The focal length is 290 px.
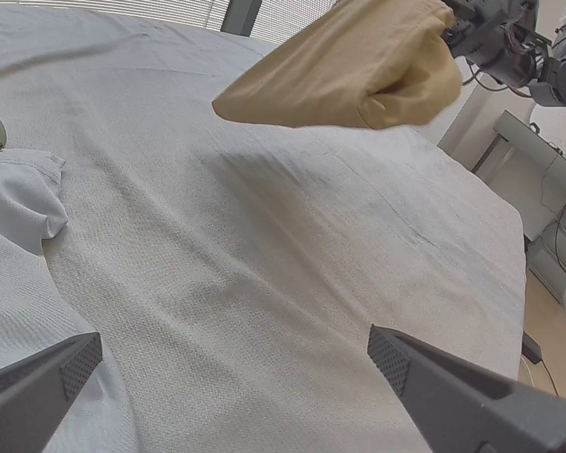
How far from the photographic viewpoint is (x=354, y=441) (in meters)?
0.186

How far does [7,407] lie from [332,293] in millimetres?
269

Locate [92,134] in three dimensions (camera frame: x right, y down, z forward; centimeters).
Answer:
(-22.0, -10.6, 27.8)

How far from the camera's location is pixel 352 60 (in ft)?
0.672

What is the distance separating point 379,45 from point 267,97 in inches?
4.13

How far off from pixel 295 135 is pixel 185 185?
0.281 metres

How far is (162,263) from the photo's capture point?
21.8 centimetres

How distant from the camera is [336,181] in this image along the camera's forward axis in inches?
17.93

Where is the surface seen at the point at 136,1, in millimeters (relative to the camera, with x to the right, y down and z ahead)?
(-585, -943, 879)

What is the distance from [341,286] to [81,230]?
24.9cm

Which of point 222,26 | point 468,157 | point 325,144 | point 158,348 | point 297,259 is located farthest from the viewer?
point 468,157

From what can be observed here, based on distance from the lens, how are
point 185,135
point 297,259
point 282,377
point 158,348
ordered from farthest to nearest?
point 185,135, point 297,259, point 282,377, point 158,348

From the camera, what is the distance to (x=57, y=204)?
18.0 centimetres

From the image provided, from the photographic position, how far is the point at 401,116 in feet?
0.621

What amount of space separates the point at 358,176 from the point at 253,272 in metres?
0.317

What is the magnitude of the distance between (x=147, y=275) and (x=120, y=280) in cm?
2.1

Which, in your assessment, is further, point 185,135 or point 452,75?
point 185,135

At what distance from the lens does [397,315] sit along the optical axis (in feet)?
0.996

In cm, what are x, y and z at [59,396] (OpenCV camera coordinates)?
(-5.9, 5.0, 5.9)

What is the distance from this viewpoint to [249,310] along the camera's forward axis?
0.230 m

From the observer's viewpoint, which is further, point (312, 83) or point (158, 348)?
point (312, 83)

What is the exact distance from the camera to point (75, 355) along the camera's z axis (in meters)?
0.069

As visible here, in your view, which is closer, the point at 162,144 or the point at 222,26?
the point at 162,144
